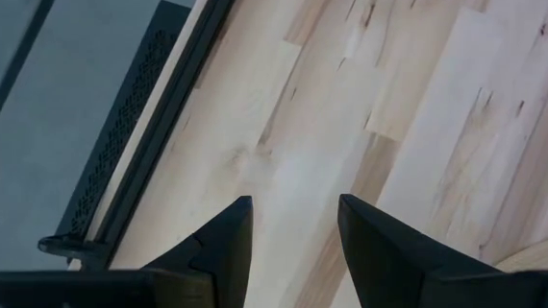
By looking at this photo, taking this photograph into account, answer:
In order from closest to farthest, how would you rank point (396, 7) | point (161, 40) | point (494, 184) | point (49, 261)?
point (494, 184)
point (396, 7)
point (161, 40)
point (49, 261)

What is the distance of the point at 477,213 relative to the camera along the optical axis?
285 mm

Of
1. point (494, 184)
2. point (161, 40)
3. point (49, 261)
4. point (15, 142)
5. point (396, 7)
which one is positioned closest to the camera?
point (494, 184)

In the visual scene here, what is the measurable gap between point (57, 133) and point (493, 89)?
5.428 feet

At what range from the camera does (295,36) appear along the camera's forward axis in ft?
1.108

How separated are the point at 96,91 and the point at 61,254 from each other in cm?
130.8

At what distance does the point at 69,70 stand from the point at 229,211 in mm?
1723

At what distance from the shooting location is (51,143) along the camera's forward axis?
4.642ft

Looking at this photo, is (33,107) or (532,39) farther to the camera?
(33,107)

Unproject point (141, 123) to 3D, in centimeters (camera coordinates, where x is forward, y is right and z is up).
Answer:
(34.5, -14.9, 3.4)

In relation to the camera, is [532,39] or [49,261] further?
[49,261]

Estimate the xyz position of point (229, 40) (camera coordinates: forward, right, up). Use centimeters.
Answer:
(35.1, -5.1, 12.8)

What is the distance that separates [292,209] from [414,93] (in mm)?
166

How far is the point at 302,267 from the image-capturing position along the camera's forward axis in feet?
0.999

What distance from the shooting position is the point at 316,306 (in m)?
0.297

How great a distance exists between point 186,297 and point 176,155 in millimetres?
313

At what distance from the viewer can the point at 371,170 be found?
0.306 meters

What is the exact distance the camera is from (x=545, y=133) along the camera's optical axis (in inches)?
11.19

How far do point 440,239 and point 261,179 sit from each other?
0.584 feet

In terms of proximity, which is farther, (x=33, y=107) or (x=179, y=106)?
(x=33, y=107)

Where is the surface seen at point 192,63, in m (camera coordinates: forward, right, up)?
(0.343, -0.090, 0.100)

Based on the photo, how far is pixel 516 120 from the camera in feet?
0.950

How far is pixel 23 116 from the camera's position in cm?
146.8
